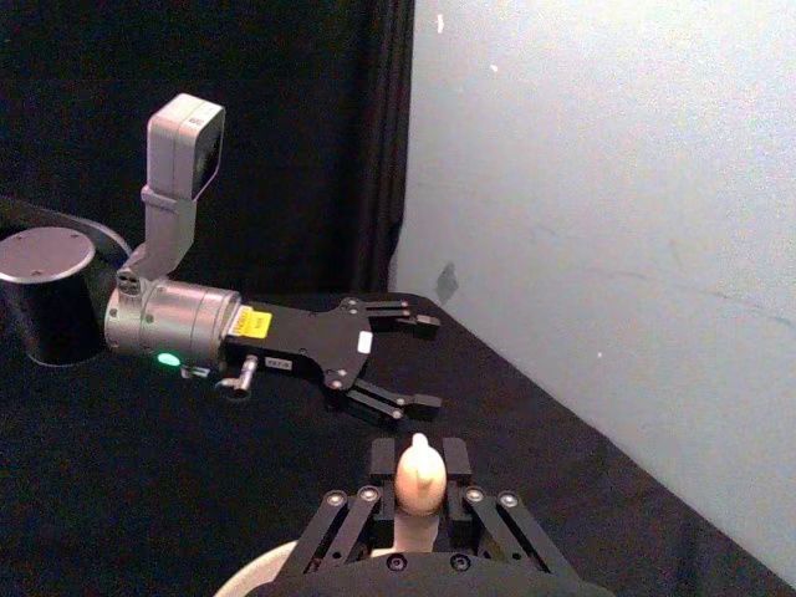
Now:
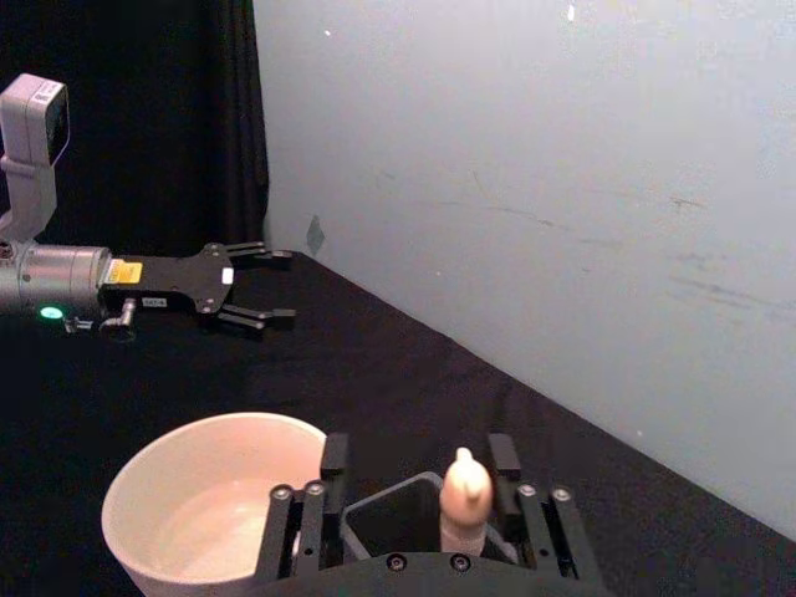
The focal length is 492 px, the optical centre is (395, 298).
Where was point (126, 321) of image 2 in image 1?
[244, 384]
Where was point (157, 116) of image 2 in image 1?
[303, 144]
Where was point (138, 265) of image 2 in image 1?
[267, 316]
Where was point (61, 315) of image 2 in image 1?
[178, 362]
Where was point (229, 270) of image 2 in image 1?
[367, 335]
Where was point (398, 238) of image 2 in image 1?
[550, 303]
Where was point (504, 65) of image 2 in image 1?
[741, 110]
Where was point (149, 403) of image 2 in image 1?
[254, 466]
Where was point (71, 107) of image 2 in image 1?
[225, 133]
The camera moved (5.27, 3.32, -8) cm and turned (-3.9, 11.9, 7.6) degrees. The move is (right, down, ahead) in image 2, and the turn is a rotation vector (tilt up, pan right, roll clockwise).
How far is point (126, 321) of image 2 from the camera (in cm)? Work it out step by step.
Same point in image 1: (244, 384)
Lens distortion: small
Corrected for the turn = (244, 384) rotated by (3.9, -11.9, -7.6) degrees = (138, 384)
Shift in y = 384 - 321 = 63 px
Pixels from centre = 384 - 298 = 86 px
Depth = (focal length * move down - pixels from centre * move ahead) / shift = (492 * 3.32 - 86 * (-8)) / 63 = (1633.44 - (-688)) / 63 = 2321.44 / 63 = 36.8 cm
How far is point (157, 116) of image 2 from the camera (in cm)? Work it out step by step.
Same point in image 1: (303, 144)
Lens distortion: small
Corrected for the turn = (303, 144) rotated by (3.9, -11.9, -7.6) degrees = (163, 116)
Shift in x = 163 - 157 = 6 px, too small to triangulate
Estimated depth: about 89.5 cm
